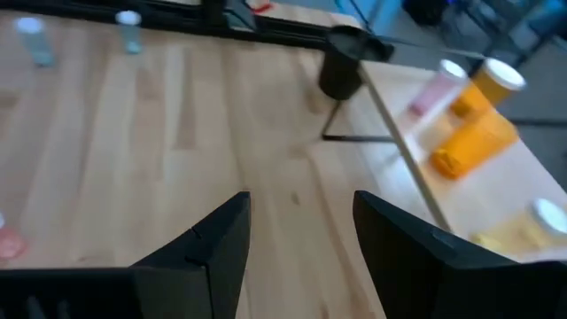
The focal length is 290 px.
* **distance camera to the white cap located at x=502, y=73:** 0.315 m
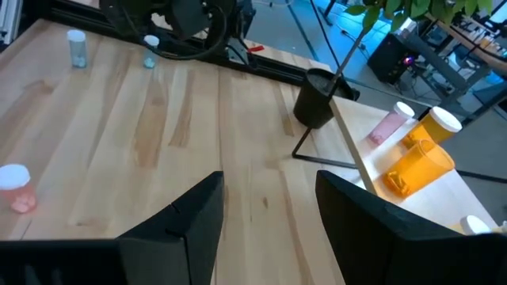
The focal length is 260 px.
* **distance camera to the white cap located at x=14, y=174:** 0.254 m
